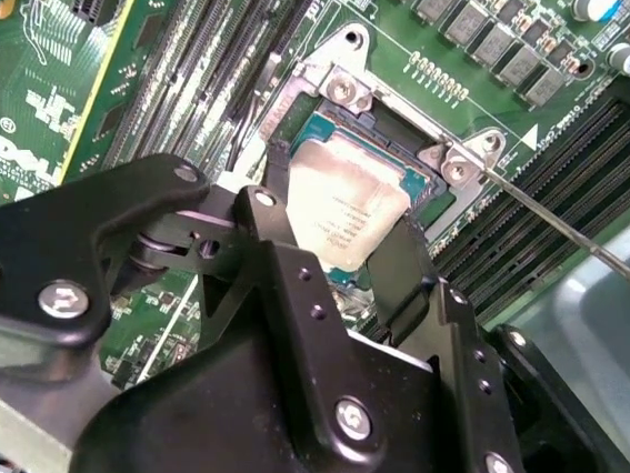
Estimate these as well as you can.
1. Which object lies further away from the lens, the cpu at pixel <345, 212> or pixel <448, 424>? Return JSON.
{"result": "cpu at pixel <345, 212>"}
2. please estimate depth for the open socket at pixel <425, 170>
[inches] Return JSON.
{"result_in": 5.8}
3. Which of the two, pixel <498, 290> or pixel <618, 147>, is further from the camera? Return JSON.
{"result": "pixel <498, 290>"}
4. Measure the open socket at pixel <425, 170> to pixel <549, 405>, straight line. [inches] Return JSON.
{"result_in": 3.2}
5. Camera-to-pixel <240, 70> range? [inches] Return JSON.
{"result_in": 5.3}
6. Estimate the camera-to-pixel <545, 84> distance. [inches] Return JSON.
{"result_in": 5.1}
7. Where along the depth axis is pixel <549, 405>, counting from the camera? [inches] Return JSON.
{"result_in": 3.8}
